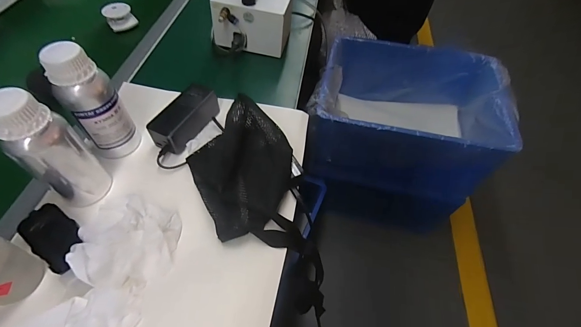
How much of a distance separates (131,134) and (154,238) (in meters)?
0.20

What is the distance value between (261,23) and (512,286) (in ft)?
4.63

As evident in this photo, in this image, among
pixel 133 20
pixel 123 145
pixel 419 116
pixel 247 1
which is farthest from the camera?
pixel 419 116

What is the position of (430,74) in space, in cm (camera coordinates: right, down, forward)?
(49.4, -31.6, 104.9)

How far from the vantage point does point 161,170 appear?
487 mm

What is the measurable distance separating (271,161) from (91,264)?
263 millimetres

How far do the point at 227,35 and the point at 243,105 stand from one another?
0.886 feet

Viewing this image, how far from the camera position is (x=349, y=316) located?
106.6cm

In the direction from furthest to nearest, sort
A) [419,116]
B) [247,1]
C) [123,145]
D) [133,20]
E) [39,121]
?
[419,116] > [133,20] > [247,1] > [123,145] > [39,121]

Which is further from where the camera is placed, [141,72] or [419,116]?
[419,116]

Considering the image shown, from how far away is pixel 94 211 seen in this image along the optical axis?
43.4cm

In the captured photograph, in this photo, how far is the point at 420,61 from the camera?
1.04m

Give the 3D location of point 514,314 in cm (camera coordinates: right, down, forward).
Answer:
(92.7, 62.6, 122.6)

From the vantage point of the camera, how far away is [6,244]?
1.129 feet

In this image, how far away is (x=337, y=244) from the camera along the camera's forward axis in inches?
44.43

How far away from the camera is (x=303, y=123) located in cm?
57.4

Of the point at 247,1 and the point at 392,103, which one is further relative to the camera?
the point at 392,103

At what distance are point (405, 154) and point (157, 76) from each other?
0.74 metres

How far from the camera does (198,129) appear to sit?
533 mm

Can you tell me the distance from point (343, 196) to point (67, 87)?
88.9cm

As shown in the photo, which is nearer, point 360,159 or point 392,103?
point 360,159

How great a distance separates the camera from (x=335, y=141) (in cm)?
101.4

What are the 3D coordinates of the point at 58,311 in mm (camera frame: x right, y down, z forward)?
(-257, 164, 328)
